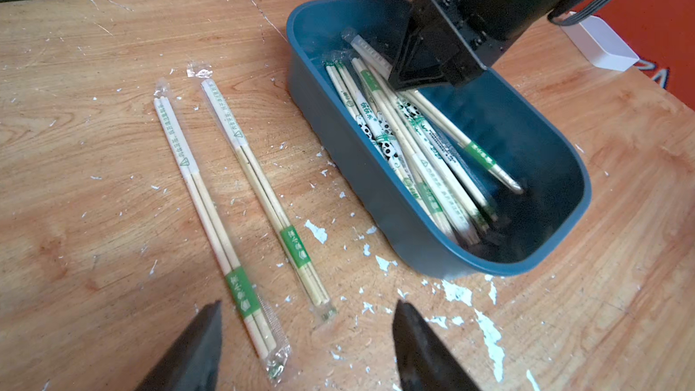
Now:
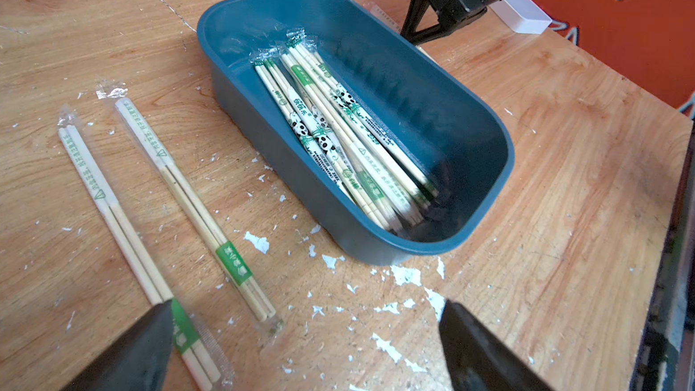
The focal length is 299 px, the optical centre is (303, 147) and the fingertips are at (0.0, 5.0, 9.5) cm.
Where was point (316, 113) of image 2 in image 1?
[381, 119]
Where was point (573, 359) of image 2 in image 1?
out of view
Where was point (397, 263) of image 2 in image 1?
[449, 278]
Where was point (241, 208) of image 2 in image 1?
[303, 197]
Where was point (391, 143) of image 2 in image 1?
[454, 160]
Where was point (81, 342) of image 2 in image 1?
[161, 288]
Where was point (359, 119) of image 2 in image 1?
[423, 132]
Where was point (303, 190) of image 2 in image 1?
[365, 189]
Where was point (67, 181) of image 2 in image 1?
[157, 145]
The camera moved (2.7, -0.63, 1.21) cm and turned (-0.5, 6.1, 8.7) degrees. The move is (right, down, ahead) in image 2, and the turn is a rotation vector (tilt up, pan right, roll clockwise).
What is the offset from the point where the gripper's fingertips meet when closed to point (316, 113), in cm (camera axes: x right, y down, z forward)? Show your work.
Match in image 1: (381, 119)
Lens distortion: small
Without the rotation = (381, 119) rotated by (0.5, -6.1, -8.7) degrees = (343, 108)
Disparity in x = 343 - 316 = 27 px
Pixels from centre = 343 - 303 = 40 px
Depth = (focal length · move right - pixels from centre · move ahead) / disparity = (299 · 2.7 - 40 · 1.21) / 27 = (807.3 - 48.4) / 27 = 758.9 / 27 = 28.1 cm
Right of the camera ≈ 1.2 cm
Down from the camera ≈ -3.0 cm
Offset = (right, down, depth) - fingertips = (1.2, -3.0, 28.1) - (0.0, 5.0, 9.5) = (1.2, -8.0, 18.6) cm
If I closed now, would that point be between the fingertips? no
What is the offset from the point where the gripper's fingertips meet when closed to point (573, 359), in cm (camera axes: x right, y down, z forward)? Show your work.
Match in image 1: out of view, so can't triangulate
Depth ≈ 21.2 cm
Right of the camera ≈ 19.2 cm
Down from the camera ≈ 14.1 cm
Offset = (right, down, depth) - fingertips = (19.2, 14.1, 21.2) - (0.0, 5.0, 9.5) = (19.2, 9.1, 11.7) cm
If I closed now, would that point be between the fingertips? no
